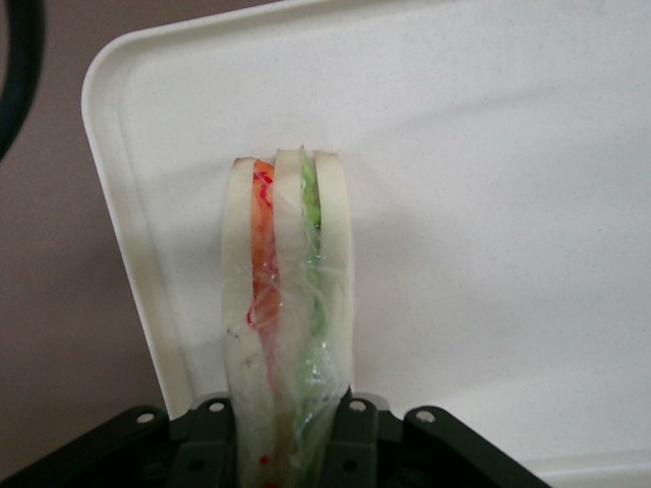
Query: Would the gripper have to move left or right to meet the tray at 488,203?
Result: right
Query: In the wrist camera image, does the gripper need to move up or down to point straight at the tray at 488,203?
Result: up
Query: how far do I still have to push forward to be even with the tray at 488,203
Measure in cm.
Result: 3.7
